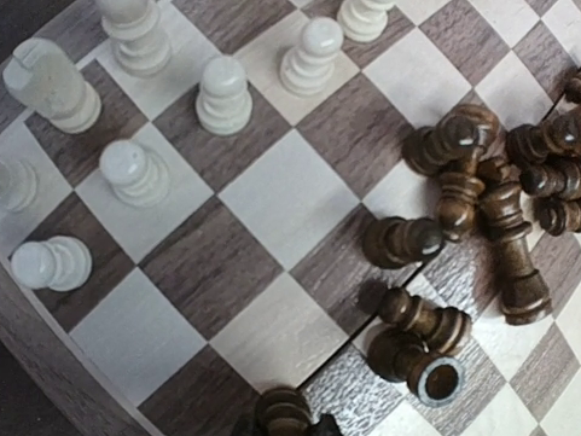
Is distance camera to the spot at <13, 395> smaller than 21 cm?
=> Yep.
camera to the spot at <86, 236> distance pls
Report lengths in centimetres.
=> 10.8
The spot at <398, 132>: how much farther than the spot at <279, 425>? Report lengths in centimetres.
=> 4.1
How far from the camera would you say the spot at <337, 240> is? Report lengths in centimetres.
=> 11.9
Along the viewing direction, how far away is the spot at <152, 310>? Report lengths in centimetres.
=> 10.9
